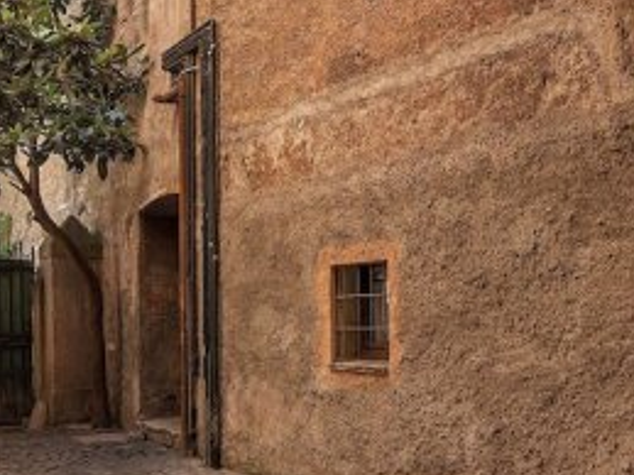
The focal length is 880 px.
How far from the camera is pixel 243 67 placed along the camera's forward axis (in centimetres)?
732

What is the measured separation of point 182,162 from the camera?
8250 millimetres

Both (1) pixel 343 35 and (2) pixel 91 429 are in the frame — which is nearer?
(1) pixel 343 35

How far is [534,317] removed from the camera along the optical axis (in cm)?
430

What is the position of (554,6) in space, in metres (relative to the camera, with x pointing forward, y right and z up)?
(4.27, 1.16, 1.13)

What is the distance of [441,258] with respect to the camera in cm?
498

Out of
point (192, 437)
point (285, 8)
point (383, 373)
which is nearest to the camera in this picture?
point (383, 373)

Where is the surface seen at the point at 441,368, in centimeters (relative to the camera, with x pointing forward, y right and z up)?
(495, 71, -75)

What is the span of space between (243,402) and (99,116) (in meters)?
3.88

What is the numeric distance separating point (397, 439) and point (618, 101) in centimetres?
246

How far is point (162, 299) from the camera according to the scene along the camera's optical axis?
9801 mm

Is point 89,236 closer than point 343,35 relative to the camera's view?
No

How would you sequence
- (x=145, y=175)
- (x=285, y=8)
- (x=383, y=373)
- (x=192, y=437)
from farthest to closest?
(x=145, y=175)
(x=192, y=437)
(x=285, y=8)
(x=383, y=373)

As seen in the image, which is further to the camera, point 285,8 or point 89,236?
point 89,236

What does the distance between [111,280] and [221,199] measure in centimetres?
354

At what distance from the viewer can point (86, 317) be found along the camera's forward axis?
1079cm

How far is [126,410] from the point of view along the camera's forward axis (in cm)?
1008

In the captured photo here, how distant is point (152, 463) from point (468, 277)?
4212 mm

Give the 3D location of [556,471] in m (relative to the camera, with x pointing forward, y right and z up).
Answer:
(4.12, 1.15, -1.12)

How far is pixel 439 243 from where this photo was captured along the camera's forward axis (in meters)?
5.00

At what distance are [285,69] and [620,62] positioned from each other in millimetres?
3251

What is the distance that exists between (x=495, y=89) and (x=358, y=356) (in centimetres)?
233

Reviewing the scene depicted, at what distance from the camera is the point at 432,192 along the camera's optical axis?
16.6 feet
